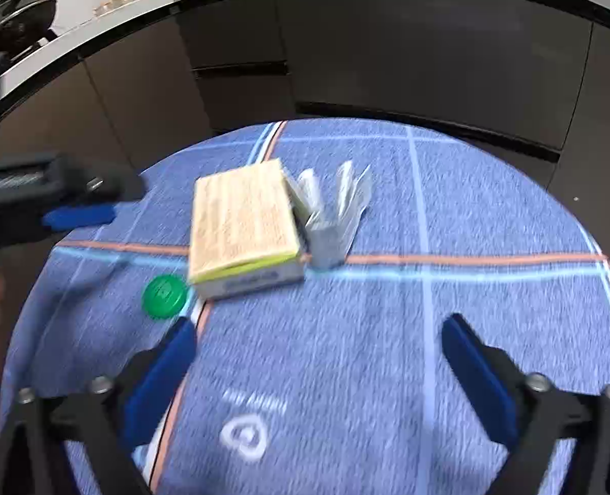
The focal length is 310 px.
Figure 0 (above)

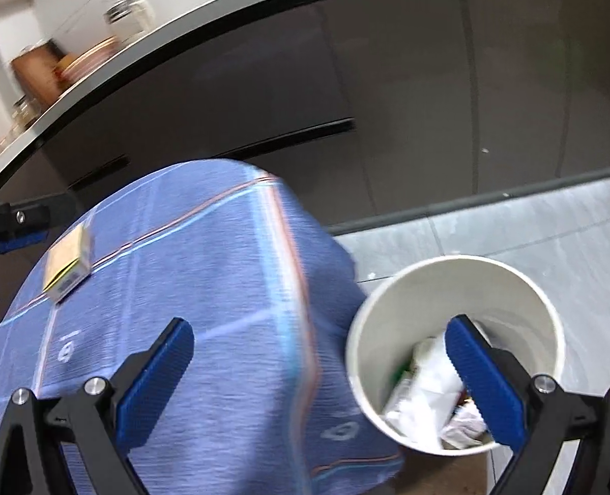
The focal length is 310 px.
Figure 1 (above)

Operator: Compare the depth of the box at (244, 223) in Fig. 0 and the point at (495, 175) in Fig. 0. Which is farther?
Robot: The point at (495, 175) in Fig. 0.
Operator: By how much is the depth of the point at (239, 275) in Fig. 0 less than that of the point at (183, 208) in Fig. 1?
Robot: 151 millimeters.
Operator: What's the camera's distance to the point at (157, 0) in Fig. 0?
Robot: 589 millimeters.
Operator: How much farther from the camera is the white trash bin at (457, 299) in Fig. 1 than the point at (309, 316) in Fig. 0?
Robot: 135 millimeters.
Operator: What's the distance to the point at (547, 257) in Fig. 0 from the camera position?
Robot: 180 millimeters.
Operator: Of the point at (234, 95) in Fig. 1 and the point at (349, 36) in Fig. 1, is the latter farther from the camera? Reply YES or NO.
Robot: NO.
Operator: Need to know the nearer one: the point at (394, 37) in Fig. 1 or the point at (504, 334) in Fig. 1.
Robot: The point at (504, 334) in Fig. 1.
